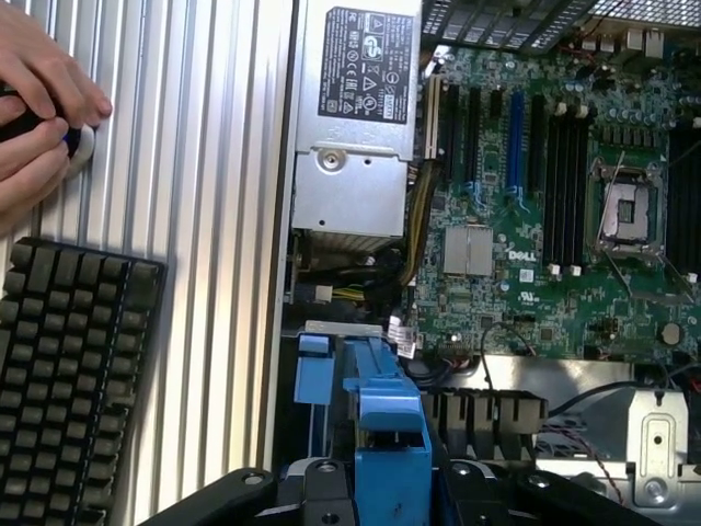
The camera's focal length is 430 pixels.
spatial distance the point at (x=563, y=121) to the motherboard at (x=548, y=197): 2.9 inches.
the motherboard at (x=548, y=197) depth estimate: 15.6 inches.
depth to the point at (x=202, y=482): 15.4 inches.
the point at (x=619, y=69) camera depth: 16.0 inches.
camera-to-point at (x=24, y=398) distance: 13.6 inches.
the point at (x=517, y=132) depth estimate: 15.5 inches.
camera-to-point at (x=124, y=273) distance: 14.1 inches.
